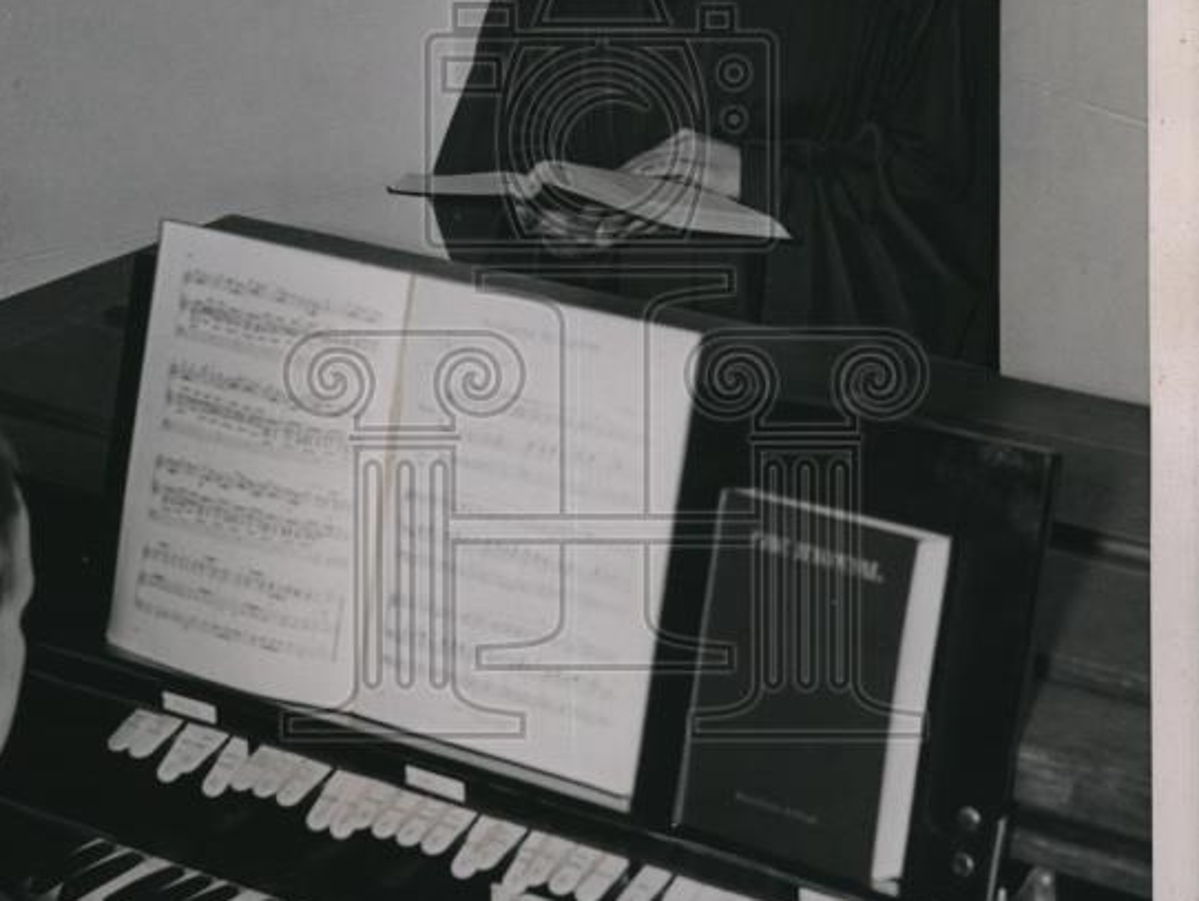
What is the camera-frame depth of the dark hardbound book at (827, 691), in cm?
224.0
